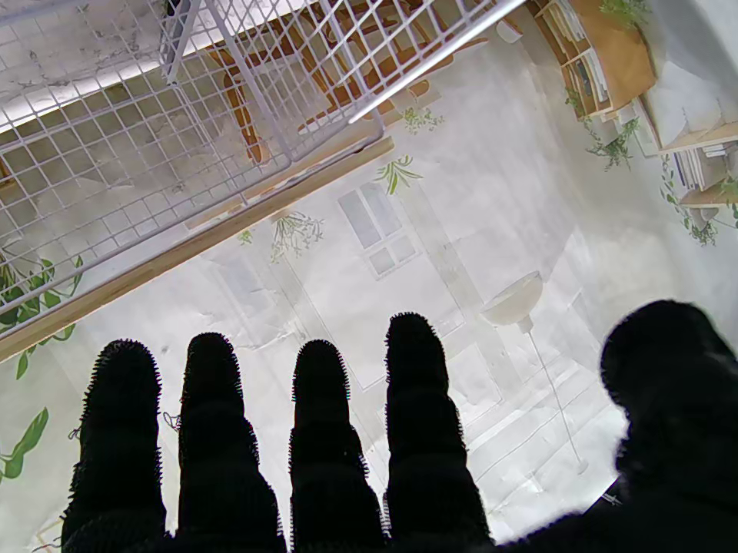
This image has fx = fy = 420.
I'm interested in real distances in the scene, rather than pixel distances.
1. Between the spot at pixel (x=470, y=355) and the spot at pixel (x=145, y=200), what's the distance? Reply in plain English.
Taking depth into account, the spot at pixel (x=470, y=355) and the spot at pixel (x=145, y=200) are 592 mm apart.
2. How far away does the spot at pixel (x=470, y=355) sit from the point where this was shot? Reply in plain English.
Measured from the camera, the spot at pixel (x=470, y=355) is 760 mm away.
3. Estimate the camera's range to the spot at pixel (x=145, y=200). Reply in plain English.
Looking through the camera, the spot at pixel (x=145, y=200) is about 599 mm away.
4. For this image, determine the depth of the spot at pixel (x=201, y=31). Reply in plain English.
Relative to the camera, the spot at pixel (x=201, y=31) sits at a depth of 402 mm.
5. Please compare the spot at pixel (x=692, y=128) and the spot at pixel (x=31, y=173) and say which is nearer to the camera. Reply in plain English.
Comparing the spot at pixel (x=692, y=128) with the spot at pixel (x=31, y=173), the nearer to the camera is the spot at pixel (x=31, y=173).
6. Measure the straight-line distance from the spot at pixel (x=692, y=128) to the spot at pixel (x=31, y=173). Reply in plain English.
The real-world distance between the spot at pixel (x=692, y=128) and the spot at pixel (x=31, y=173) is approximately 1371 mm.
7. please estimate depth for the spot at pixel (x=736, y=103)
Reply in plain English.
From where the picture was taken, the spot at pixel (x=736, y=103) is about 1121 mm away.
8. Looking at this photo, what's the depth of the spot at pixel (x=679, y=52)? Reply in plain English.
The distance from the camera to the spot at pixel (x=679, y=52) is 1042 mm.
